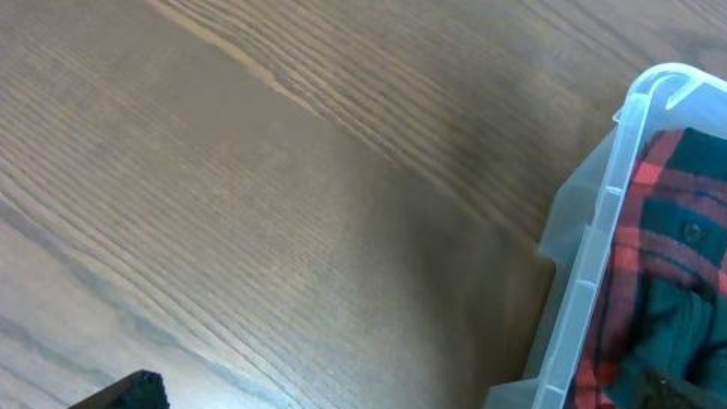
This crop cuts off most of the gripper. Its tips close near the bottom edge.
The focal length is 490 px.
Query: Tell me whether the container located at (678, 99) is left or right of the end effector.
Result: Right.
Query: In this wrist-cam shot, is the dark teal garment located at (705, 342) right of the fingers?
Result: yes
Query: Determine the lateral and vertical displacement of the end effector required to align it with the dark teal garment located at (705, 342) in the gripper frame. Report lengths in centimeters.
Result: Move the gripper 15 centimeters right and 7 centimeters down.
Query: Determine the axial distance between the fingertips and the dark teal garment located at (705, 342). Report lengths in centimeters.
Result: I'd say 10 centimeters.
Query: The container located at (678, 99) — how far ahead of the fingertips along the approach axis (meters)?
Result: Around 0.20 meters to go.
